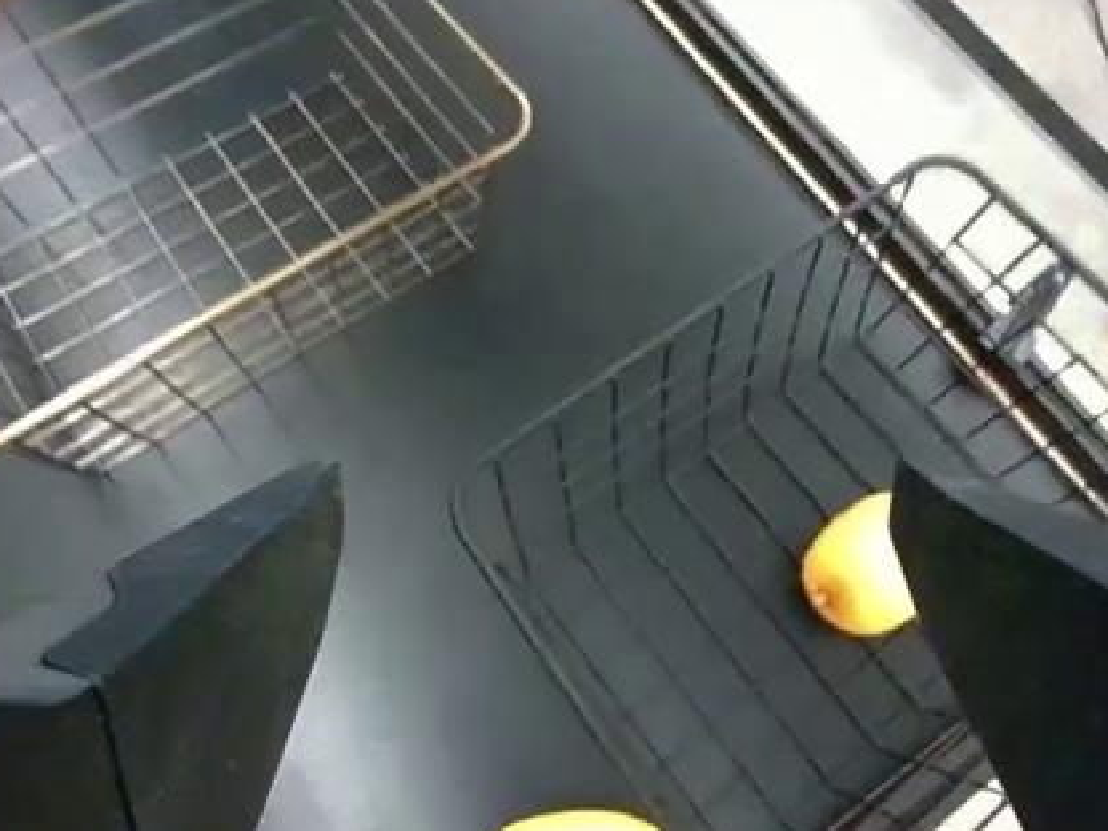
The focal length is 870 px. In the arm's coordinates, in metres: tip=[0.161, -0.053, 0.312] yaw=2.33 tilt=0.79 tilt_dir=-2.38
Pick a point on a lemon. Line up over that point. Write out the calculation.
Lemon: at (848, 573)
Going straight down, the gripper lands at: (579, 700)
Gap right in the image: about 0.119 m
Gap up in the image: about 0.051 m
Image right, in the arm's axes = (cos(yaw), sin(yaw)) = (cos(2.33), sin(2.33)) = (-0.688, 0.725)
Image up, in the arm's axes = (-sin(yaw), cos(yaw)) = (-0.725, -0.688)
Move = gap right * image right + gap up * image up = 0.119 * (-0.688, 0.725) + 0.051 * (-0.725, -0.688) = (-0.119, 0.051) m
Goal = tip + move = (0.161, -0.053) + (-0.119, 0.051) = (0.042, -0.002) m
Distance to move = sqrt((-0.119)^2 + 0.051^2) = 0.129 m
Lined up before moving (within 0.02 m)? 0.129 >= 0.02, so no
